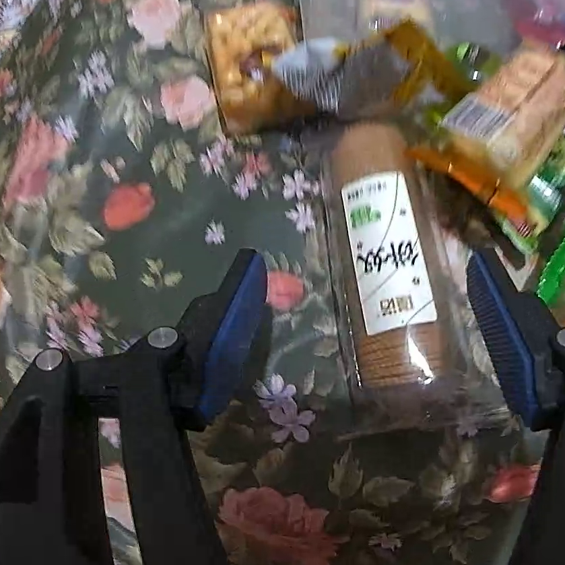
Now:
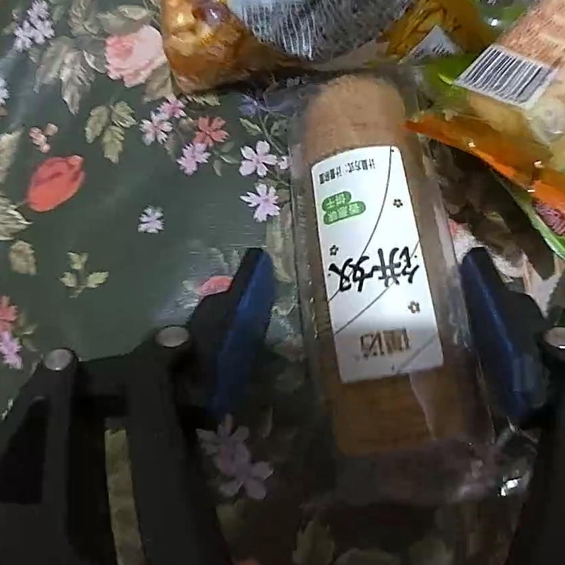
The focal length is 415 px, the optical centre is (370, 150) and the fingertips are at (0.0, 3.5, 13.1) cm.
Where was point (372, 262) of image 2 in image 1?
[386, 251]
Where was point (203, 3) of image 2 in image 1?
[247, 63]
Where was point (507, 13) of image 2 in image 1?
[484, 66]
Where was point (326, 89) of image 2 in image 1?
[348, 132]
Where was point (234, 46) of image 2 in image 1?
[275, 100]
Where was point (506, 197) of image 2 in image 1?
[483, 209]
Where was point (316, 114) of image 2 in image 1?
[342, 151]
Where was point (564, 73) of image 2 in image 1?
[521, 116]
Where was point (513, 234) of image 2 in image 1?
[491, 236]
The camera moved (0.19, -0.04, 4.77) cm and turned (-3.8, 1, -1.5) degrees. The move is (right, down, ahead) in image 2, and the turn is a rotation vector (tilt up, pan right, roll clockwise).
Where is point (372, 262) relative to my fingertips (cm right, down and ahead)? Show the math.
Same point in image 1: (386, 251)
Lens distortion: small
Without the rotation = (386, 251) rotated by (3.8, -1, 1.5) degrees = (376, 223)
Disparity in y = 223 - 262 = -39 px
Pixels from centre = 223 - 150 = 73 px
Depth = (focal length * move down - pixels from centre * move ahead) / disparity = (415 * (-0.04) - 73 * 4.77) / (-39) = (-16.6 - 348.21) / (-39) = -364.81 / (-39) = 9.4 cm
Right of the camera = (x - centre x) * depth / focal length = (372 - 370) * 9.4 / 415 = 0.0 cm
Down from the camera = (y - centre y) * depth / focal length = (262 - 150) * 9.4 / 415 = 2.5 cm
From the fingertips = (right, down, depth) - fingertips = (0.0, 2.5, 9.4) - (0.0, 3.5, 13.1) = (0.0, -1.0, -3.7) cm
Is that point where the fingertips would close? no
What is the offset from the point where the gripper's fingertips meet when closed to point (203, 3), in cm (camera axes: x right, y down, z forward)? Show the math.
Same point in image 1: (247, 63)
Lens distortion: too large to triangulate
Depth by eye ≈ 14.7 cm
Right of the camera ≈ -6.6 cm
Down from the camera ≈ -5.8 cm
From the fingertips = (right, down, depth) - fingertips = (-6.6, -5.8, 14.7) - (0.0, 3.5, 13.1) = (-6.6, -9.3, 1.6) cm
Is that point where the fingertips would close? no
